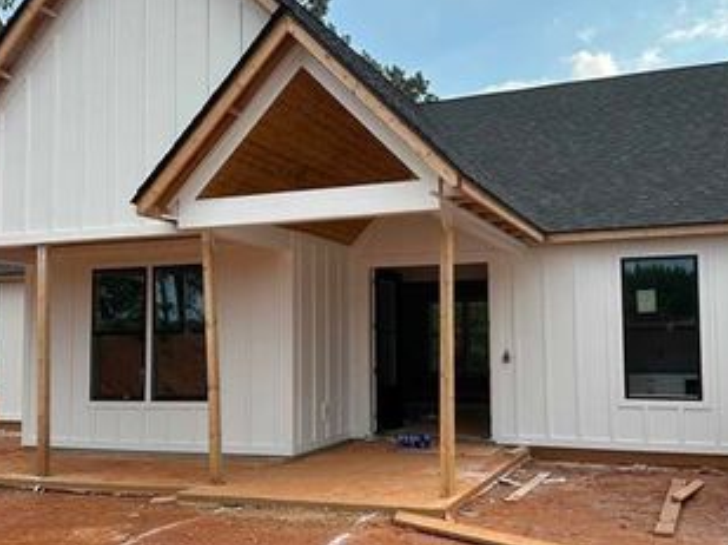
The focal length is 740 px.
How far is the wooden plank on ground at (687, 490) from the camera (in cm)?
742.2
